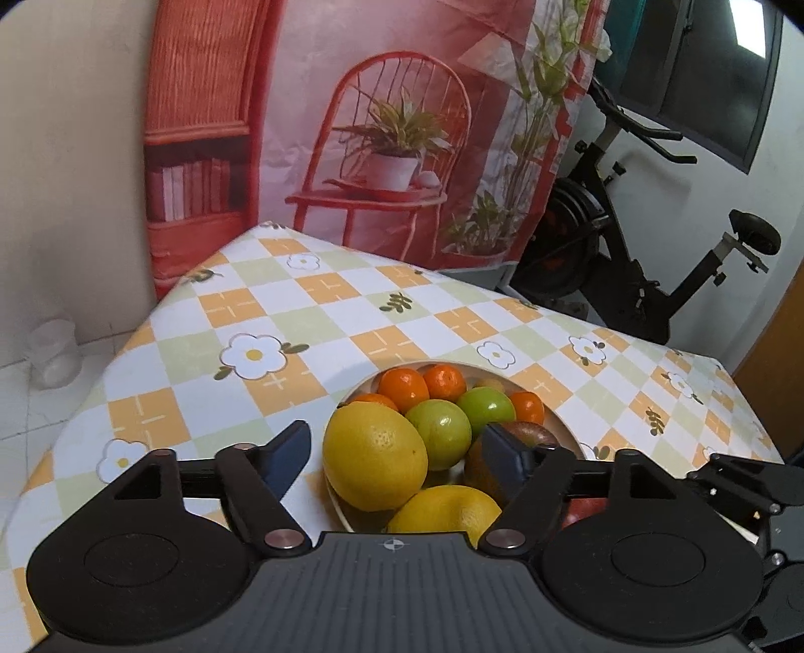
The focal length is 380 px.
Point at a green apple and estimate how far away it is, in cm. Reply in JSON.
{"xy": [439, 431], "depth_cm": 22.0}
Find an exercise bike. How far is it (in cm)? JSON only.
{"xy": [634, 281], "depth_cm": 99.8}
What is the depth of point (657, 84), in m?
1.056
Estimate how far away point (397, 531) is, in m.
0.173
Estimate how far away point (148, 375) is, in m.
0.249
